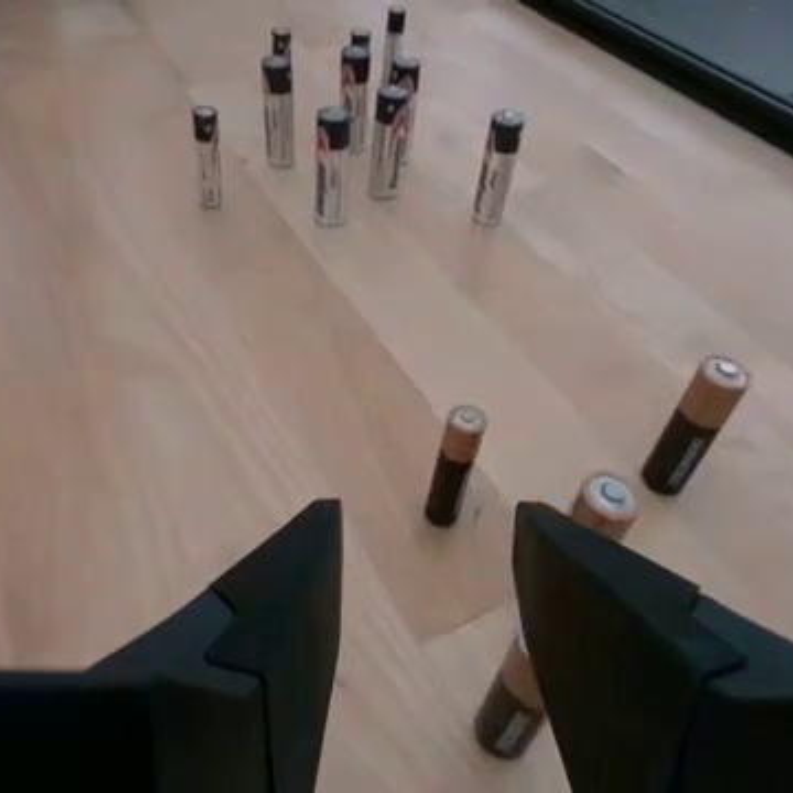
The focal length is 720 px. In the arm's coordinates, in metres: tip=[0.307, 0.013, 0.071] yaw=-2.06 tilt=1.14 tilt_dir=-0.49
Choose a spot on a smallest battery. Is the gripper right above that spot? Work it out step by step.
Smallest battery: at (208, 117)
Spot straight below the gripper: (407, 727)
Error right in the picture: about -0.075 m
Error up in the picture: about 0.218 m
Picture right, in the arm's axes = (cos(yaw), sin(yaw)) = (cos(-2.06), sin(-2.06)) = (-0.470, -0.883)
Picture up, in the arm's axes = (-sin(yaw), cos(yaw)) = (0.883, -0.470)
Move = error right * picture right + error up * picture up = -0.075 * (-0.470, -0.883) + 0.218 * (0.883, -0.470) = (0.228, -0.036) m
New position = tip + move = (0.307, 0.013) + (0.228, -0.036) = (0.535, -0.023) m
Distance to move = sqrt(0.228^2 + (-0.036)^2) = 0.231 m
Lined up (within 0.02 m)? 0.231 >= 0.02, so no
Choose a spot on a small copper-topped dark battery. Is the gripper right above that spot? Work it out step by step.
Small copper-topped dark battery: at (721, 382)
Spot straight below the gripper: (407, 727)
Error right in the picture: about 0.083 m
Error up in the picture: about 0.074 m
Picture right, in the arm's axes = (cos(yaw), sin(yaw)) = (cos(-2.06), sin(-2.06)) = (-0.470, -0.883)
Picture up, in the arm's axes = (-sin(yaw), cos(yaw)) = (0.883, -0.470)
Move = error right * picture right + error up * picture up = 0.083 * (-0.470, -0.883) + 0.074 * (0.883, -0.470) = (0.026, -0.108) m
New position = tip + move = (0.307, 0.013) + (0.026, -0.108) = (0.333, -0.095) m
Distance to move = sqrt(0.026^2 + (-0.108)^2) = 0.111 m
Lined up (within 0.02 m)? 0.111 >= 0.02, so no
